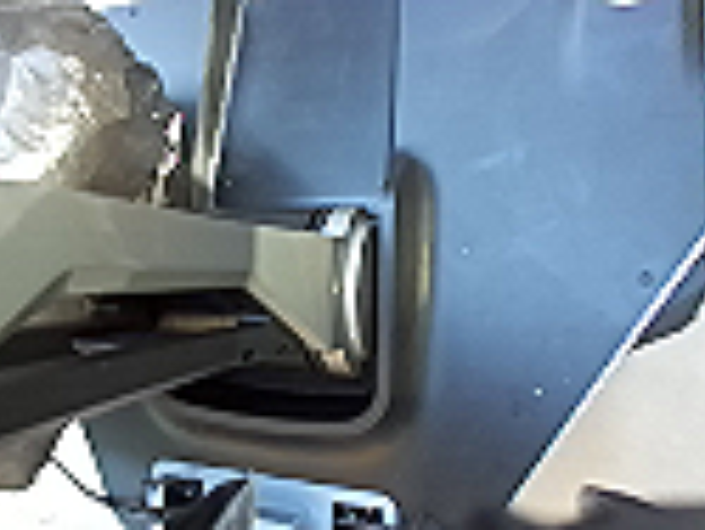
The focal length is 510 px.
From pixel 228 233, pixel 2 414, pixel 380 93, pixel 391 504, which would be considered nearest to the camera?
pixel 2 414

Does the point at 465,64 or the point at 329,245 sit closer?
the point at 329,245

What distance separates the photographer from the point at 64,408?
0.160 meters

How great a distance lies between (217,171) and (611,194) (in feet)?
1.119

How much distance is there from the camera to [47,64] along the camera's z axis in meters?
0.301

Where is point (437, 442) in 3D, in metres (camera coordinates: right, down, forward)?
(0.062, 0.132, 0.377)

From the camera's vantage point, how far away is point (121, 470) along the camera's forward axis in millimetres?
484

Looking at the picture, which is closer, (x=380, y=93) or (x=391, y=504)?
(x=391, y=504)

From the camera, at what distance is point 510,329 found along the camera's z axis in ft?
1.222

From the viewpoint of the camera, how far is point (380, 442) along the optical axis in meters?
0.386

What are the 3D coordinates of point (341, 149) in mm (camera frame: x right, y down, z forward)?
(-10, -104, 456)

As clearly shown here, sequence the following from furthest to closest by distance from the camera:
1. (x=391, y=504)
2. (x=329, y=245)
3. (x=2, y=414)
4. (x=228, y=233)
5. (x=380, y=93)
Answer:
(x=380, y=93)
(x=391, y=504)
(x=329, y=245)
(x=228, y=233)
(x=2, y=414)

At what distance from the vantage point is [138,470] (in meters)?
0.477

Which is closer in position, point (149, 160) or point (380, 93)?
point (149, 160)

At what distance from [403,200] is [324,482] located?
0.229 m

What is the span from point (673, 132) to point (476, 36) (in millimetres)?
161

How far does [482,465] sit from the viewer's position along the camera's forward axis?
0.368 meters

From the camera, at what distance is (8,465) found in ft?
0.917

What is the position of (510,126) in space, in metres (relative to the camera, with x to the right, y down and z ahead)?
(0.120, -0.105, 0.389)

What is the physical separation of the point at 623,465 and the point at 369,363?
0.425m

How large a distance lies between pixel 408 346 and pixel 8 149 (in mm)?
286

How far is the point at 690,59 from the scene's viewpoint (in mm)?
358

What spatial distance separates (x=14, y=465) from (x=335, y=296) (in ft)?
0.676
